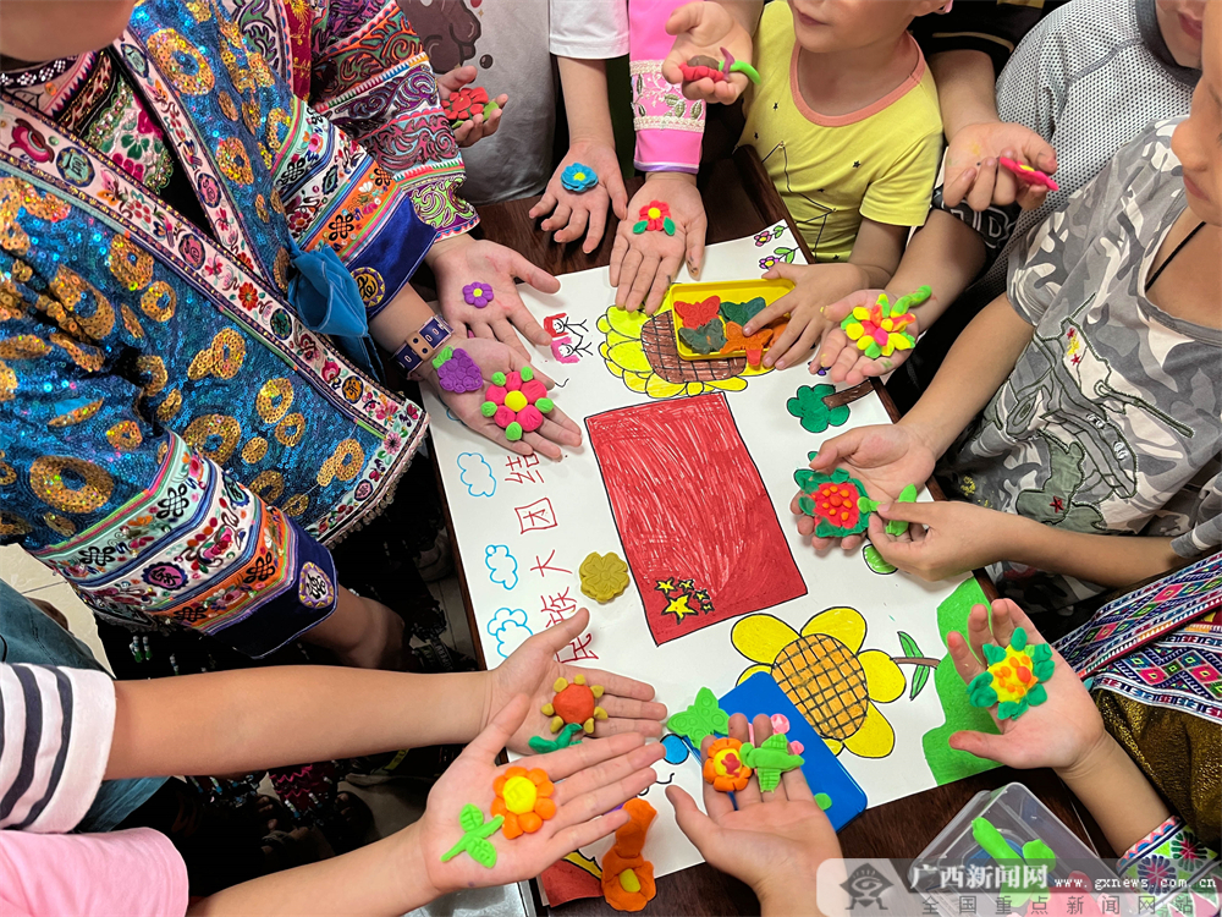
1. The yellow plastic container — depth? A rough figure will do. Don't use digits.
Seven hundred sixty-three millimetres
